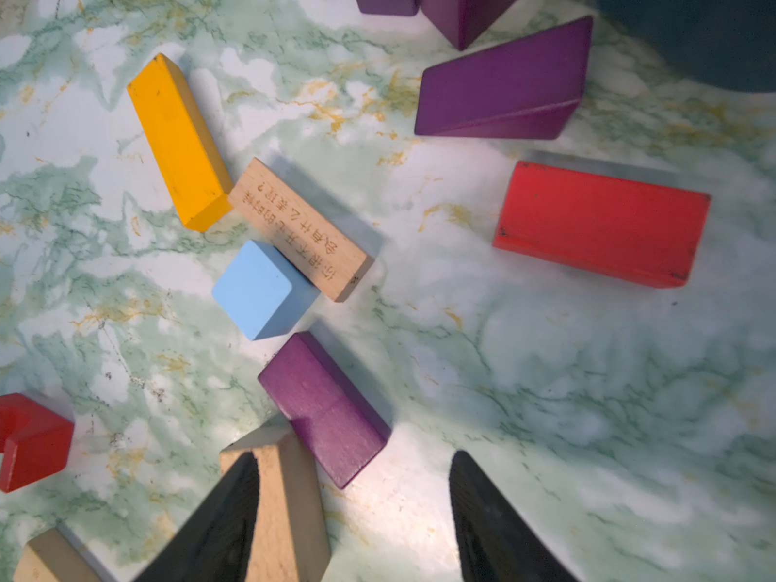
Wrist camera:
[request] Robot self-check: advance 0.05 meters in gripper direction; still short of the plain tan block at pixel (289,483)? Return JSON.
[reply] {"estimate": false}
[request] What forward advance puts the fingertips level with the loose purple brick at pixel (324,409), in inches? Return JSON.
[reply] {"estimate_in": 1.7}
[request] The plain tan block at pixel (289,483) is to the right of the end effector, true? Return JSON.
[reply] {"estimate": false}
